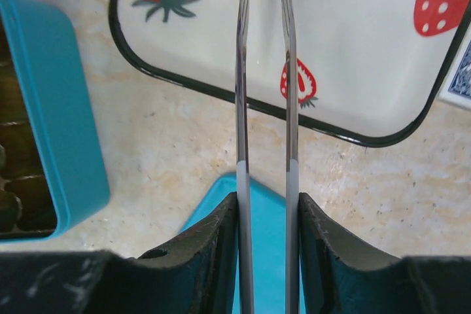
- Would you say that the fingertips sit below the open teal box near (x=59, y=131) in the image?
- Yes
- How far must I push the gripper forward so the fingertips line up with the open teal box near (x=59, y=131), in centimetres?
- Approx. 7.4 centimetres
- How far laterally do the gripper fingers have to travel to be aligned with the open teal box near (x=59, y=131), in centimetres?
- 16.2 centimetres left
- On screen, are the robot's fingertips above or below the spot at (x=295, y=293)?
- Above
